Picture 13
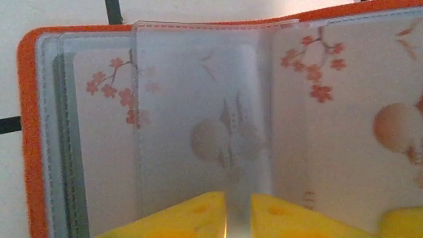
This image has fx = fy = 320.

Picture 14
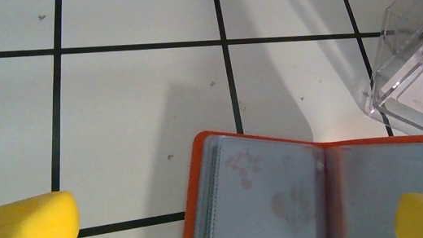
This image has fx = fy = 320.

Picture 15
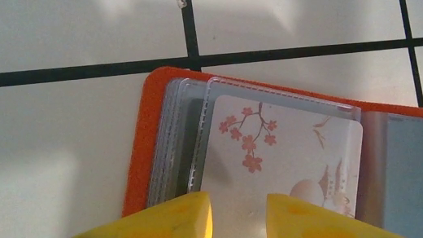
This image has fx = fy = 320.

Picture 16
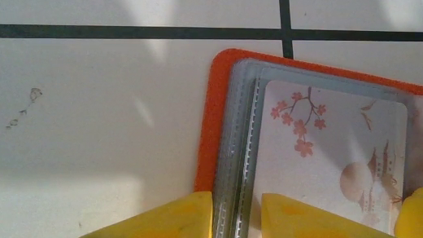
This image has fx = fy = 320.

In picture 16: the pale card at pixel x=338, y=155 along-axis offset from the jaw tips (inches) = 0.6
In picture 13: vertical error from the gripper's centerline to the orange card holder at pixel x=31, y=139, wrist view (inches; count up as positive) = +0.9
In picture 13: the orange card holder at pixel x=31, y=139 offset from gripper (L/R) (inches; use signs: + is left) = +2.2
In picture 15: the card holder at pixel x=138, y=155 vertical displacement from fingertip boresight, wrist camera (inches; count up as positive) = +0.4
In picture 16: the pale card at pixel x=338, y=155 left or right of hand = right
